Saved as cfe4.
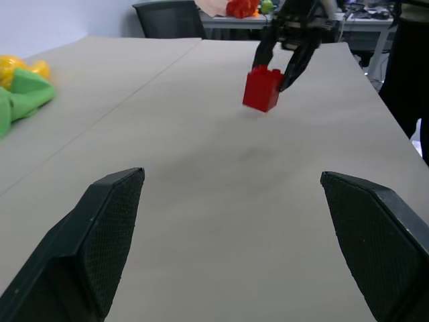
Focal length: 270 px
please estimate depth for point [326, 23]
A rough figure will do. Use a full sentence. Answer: The depth of point [326, 23] is 28 centimetres.
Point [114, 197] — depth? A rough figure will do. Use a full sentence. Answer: Looking through the camera, point [114, 197] is about 7 centimetres away.
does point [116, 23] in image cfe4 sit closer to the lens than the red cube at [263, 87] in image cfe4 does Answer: no
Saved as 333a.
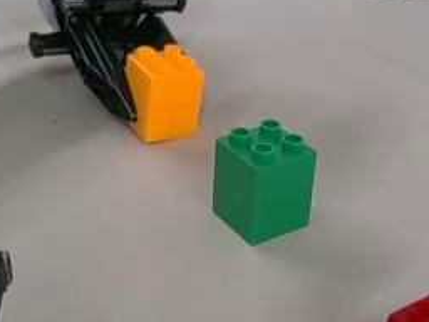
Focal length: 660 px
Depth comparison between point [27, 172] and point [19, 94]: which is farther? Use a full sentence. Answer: As for point [27, 172] and point [19, 94], the farther away is point [19, 94].
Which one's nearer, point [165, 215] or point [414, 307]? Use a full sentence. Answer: For point [165, 215] versus point [414, 307], closer to the camera is point [414, 307].
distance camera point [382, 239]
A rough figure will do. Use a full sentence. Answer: The camera's distance to point [382, 239] comes out to 31 centimetres.
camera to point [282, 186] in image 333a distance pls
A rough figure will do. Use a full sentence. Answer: Point [282, 186] in image 333a appears at a camera distance of 30 centimetres.
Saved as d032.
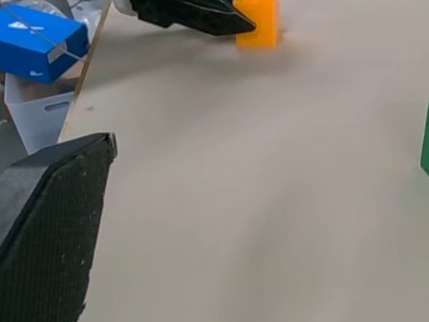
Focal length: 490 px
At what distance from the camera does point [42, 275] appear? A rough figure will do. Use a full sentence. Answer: The range from the camera to point [42, 275] is 7 centimetres.
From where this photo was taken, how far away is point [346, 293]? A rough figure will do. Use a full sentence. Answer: Looking through the camera, point [346, 293] is about 21 centimetres away.
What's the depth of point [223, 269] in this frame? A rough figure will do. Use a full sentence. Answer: Point [223, 269] appears at a camera distance of 22 centimetres.
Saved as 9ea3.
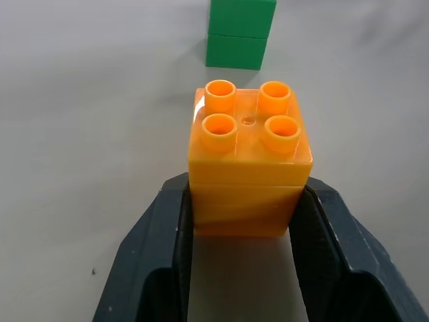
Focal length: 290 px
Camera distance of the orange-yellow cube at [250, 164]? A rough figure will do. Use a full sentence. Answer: The camera's distance to the orange-yellow cube at [250, 164] comes out to 8 centimetres.
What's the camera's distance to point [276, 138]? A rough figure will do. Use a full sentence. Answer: The distance from the camera to point [276, 138] is 7 centimetres.
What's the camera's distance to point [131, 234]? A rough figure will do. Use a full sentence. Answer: The camera sees point [131, 234] at a depth of 7 centimetres.
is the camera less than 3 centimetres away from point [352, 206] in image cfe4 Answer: no
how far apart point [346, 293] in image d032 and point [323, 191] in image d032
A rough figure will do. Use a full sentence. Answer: As the crow flies, point [346, 293] in image d032 to point [323, 191] in image d032 is 6 centimetres.
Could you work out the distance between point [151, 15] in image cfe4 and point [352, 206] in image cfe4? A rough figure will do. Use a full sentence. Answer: The estimated distance from point [352, 206] in image cfe4 to point [151, 15] in image cfe4 is 112 centimetres.
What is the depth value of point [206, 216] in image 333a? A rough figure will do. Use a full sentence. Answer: Looking through the camera, point [206, 216] in image 333a is about 33 centimetres away.
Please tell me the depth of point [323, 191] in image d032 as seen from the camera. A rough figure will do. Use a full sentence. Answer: The distance between the lens and point [323, 191] in image d032 is 26 centimetres.
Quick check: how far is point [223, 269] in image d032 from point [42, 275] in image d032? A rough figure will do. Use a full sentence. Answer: The segment joining point [223, 269] in image d032 and point [42, 275] in image d032 has a length of 16 centimetres.
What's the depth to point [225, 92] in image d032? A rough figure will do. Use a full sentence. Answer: The distance from the camera to point [225, 92] in image d032 is 35 centimetres.
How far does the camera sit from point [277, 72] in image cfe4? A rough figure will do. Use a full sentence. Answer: As far as I can tell, point [277, 72] in image cfe4 is 31 centimetres from the camera.
